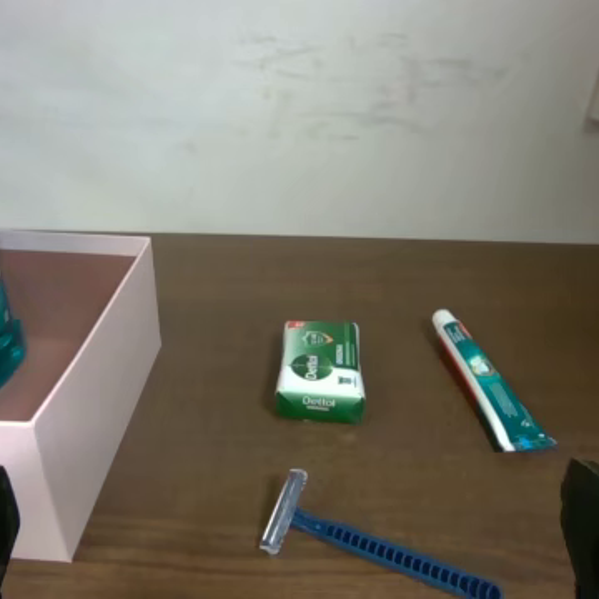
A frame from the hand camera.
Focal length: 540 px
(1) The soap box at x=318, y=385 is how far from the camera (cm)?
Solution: 34.6
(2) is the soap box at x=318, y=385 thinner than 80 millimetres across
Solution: Yes.
